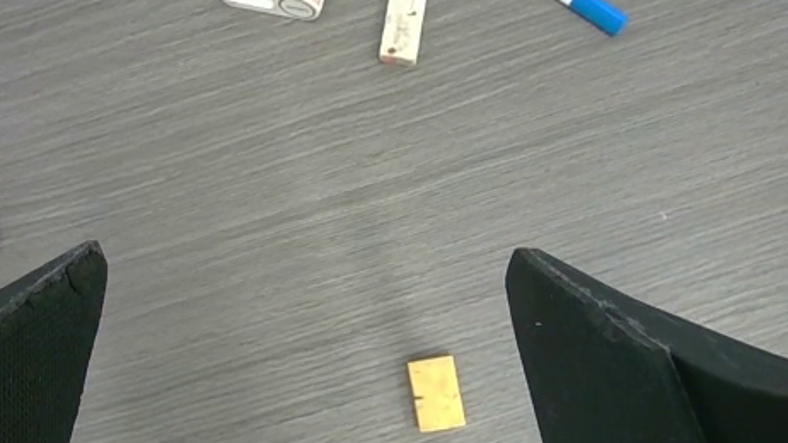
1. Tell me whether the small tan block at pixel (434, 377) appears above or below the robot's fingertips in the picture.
Below
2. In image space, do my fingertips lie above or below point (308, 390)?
Above
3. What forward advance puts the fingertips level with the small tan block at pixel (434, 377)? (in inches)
1.8 in
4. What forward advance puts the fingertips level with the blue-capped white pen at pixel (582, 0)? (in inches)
8.5 in
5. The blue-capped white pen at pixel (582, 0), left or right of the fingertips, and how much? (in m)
Right: 0.141 m
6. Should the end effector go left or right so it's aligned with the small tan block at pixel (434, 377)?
Right
